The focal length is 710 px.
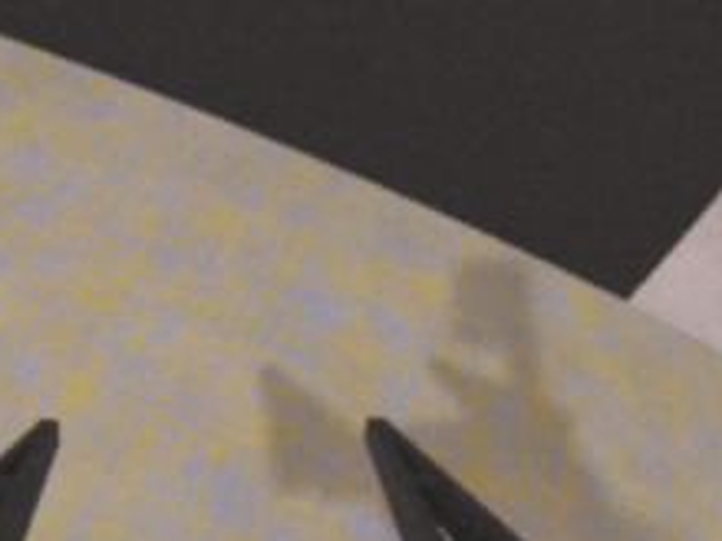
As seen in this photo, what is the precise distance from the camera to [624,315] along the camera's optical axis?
389 millimetres

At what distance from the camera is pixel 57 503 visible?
218 mm

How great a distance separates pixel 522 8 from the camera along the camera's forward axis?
0.508m

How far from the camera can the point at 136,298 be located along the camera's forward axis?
28.3cm

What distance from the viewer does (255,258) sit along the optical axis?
1.047ft

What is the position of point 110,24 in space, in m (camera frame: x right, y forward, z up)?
(-0.223, 0.591, 0.228)

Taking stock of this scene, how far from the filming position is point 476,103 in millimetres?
576

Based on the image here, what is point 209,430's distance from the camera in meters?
0.258

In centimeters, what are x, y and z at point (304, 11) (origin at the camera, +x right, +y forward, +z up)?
(-4.0, 54.9, 21.0)

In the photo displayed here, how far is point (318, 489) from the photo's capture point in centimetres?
25.9

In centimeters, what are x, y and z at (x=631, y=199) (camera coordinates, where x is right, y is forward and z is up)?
(24.4, 60.2, 6.0)

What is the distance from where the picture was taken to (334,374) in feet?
0.967
